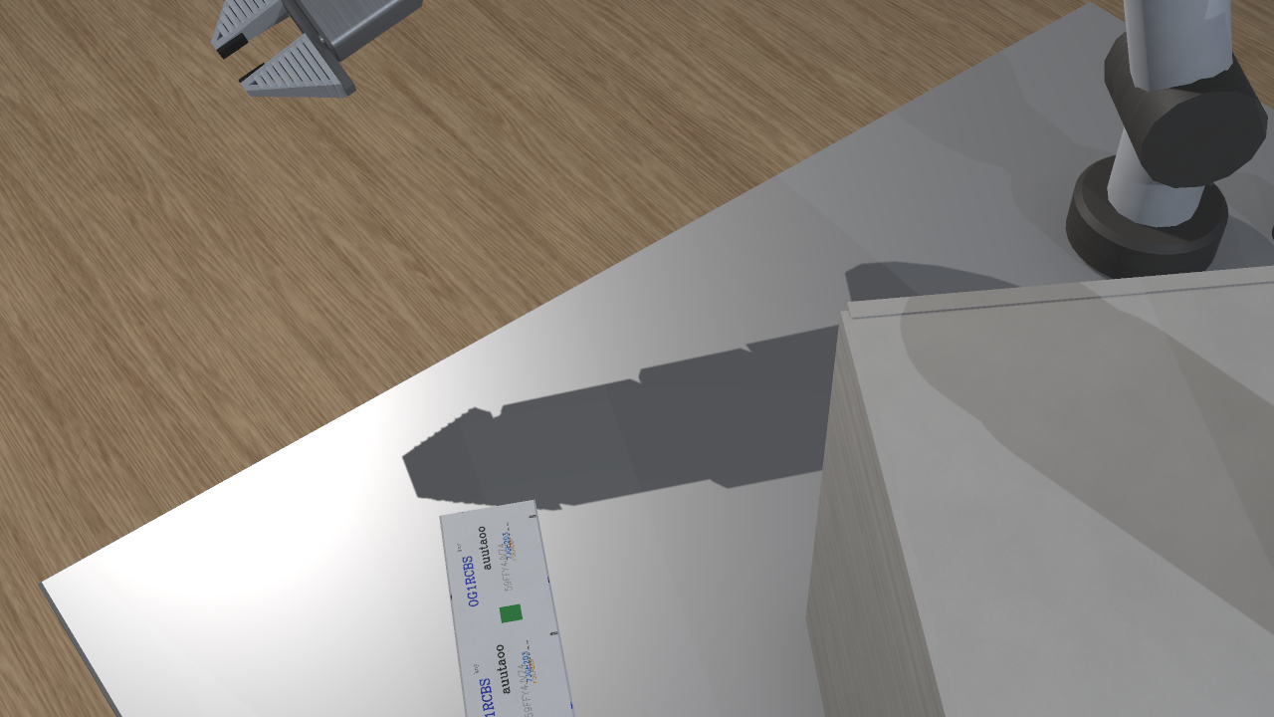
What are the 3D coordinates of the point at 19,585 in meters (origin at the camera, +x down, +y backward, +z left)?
(0.247, -1.638, 0.673)

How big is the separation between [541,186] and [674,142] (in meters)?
0.202

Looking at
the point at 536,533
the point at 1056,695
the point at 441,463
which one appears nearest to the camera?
the point at 1056,695

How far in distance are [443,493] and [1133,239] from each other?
0.432 metres

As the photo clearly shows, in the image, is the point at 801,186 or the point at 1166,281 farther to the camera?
the point at 801,186

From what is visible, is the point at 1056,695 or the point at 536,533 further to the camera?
the point at 536,533

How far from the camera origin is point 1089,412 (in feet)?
1.834

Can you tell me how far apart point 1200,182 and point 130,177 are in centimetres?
160.4

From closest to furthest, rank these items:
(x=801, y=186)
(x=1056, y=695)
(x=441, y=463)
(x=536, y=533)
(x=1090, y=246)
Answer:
(x=1056, y=695) < (x=536, y=533) < (x=441, y=463) < (x=1090, y=246) < (x=801, y=186)

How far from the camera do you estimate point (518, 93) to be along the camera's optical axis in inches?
86.26

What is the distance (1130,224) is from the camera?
35.50 inches

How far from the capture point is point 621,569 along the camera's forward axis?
2.582 ft

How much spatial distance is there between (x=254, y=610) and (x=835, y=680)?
302mm

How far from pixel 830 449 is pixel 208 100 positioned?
1754 millimetres

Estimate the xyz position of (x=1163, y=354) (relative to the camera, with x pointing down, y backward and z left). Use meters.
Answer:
(-0.002, -0.578, -0.202)

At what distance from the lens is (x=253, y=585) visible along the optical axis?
0.786m

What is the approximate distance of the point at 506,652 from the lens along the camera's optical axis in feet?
1.826

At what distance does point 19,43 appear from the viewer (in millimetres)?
2300

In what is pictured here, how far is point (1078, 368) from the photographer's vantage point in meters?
0.574

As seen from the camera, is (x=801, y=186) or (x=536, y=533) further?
(x=801, y=186)

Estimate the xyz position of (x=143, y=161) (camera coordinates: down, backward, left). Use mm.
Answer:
(-275, -2107, 691)

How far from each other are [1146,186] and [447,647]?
481 mm

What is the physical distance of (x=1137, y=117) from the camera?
0.842m
